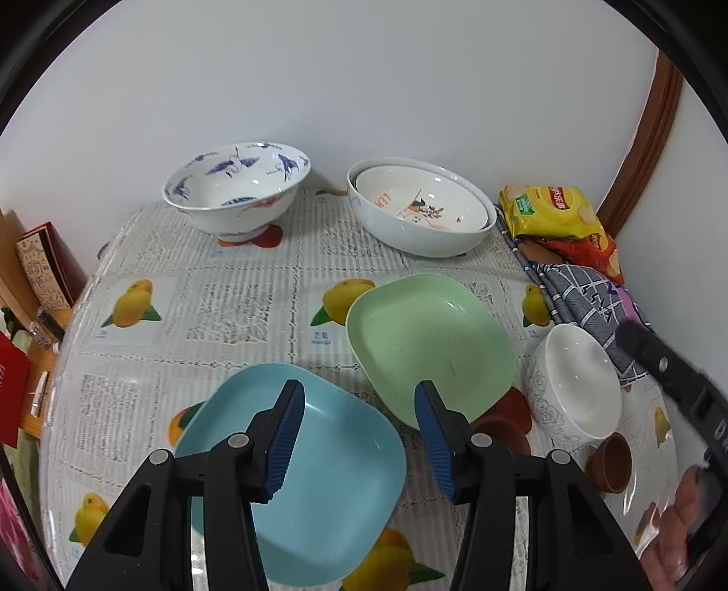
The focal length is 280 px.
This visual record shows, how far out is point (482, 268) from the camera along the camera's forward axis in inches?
13.52

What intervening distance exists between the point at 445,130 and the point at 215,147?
13.63 inches

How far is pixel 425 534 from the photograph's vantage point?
0.159m

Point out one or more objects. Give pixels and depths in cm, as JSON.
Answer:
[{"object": "lemon-print bowl", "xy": [423, 205], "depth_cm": 39.1}, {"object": "large white bowl", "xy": [423, 227], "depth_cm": 26.1}, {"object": "blue square plate", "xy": [319, 482], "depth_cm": 17.1}, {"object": "lemon-print tablecloth", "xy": [137, 364], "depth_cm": 20.0}, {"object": "small brown dish", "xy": [505, 432], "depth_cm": 18.9}, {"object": "green square plate", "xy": [432, 341], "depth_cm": 26.3}]

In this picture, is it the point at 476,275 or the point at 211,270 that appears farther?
the point at 476,275

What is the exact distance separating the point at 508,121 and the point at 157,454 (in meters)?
0.539

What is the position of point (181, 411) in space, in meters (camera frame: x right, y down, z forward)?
(-0.146, 0.078, 0.188)

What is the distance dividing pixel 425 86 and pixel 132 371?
0.491 m

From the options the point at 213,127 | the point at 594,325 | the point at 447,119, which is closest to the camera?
the point at 594,325

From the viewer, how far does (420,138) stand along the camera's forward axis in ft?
1.168

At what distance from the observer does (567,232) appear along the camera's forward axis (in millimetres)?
342

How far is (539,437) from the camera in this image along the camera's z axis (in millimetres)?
215

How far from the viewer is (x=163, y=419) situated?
179 millimetres

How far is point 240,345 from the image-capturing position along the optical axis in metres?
0.232

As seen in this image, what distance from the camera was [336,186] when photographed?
40.5cm

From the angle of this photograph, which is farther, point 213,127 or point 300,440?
point 213,127

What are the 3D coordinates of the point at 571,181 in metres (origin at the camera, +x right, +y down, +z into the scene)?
(0.446, -0.284, 0.411)

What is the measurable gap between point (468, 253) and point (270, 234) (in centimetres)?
26.5
